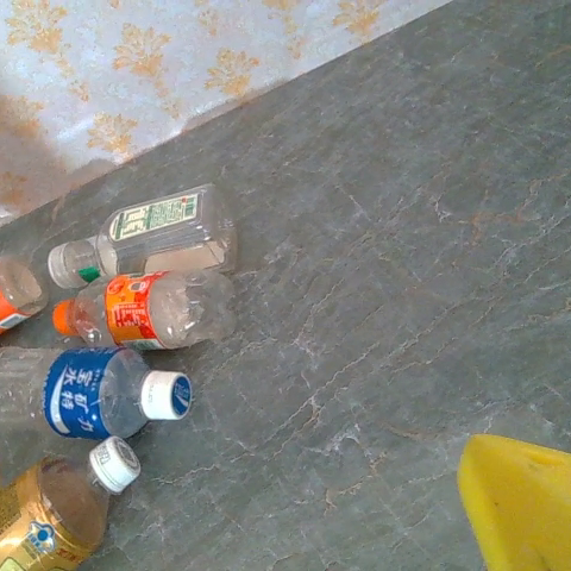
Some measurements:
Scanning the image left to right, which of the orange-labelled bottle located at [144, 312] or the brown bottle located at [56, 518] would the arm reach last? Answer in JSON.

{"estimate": "the orange-labelled bottle"}

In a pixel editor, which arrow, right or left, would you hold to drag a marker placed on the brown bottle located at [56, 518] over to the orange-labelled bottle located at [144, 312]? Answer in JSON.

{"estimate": "right"}

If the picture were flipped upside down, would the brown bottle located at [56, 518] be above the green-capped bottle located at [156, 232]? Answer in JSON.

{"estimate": "yes"}

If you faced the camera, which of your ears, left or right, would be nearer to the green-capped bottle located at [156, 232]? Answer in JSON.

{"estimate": "right"}

